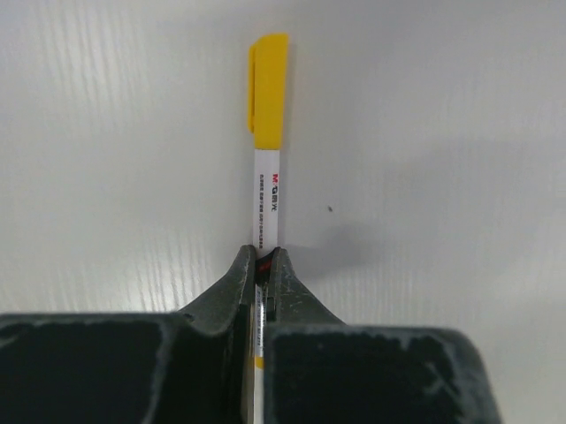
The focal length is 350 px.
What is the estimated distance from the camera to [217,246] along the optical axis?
0.151 metres

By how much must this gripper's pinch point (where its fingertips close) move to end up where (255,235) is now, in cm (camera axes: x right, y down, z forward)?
(-1.3, -1.0, -0.3)

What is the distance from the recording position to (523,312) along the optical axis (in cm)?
16.8

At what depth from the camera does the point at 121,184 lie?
5.62 inches

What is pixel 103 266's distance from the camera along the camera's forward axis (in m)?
0.151

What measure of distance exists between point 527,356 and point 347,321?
0.098 meters

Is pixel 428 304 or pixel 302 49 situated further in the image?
pixel 428 304

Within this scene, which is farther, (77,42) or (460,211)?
(460,211)

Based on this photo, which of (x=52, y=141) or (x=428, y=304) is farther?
(x=428, y=304)

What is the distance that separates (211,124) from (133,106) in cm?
3.1

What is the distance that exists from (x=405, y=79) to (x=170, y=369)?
0.458ft

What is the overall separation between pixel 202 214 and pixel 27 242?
7.6cm

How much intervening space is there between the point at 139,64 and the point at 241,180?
2.34 inches

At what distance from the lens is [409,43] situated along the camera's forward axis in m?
0.135

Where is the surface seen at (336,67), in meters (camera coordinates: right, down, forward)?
(0.022, -0.058, 0.136)

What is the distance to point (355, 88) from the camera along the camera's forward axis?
0.138 m

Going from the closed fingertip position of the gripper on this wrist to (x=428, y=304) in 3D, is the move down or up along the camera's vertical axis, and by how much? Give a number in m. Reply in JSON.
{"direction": "down", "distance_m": 0.024}

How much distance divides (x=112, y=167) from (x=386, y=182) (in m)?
0.114

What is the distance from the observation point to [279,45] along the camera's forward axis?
0.125 m

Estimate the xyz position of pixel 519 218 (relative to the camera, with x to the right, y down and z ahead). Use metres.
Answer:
(0.108, 0.002, 0.156)

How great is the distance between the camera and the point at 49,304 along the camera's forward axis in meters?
0.154

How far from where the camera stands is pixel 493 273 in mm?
162

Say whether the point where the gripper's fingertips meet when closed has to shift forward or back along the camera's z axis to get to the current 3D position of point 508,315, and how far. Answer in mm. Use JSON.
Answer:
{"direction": "forward", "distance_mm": 19}

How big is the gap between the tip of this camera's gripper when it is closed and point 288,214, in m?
0.019

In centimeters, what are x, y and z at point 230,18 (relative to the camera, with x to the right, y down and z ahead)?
(-1.9, -7.4, 13.0)
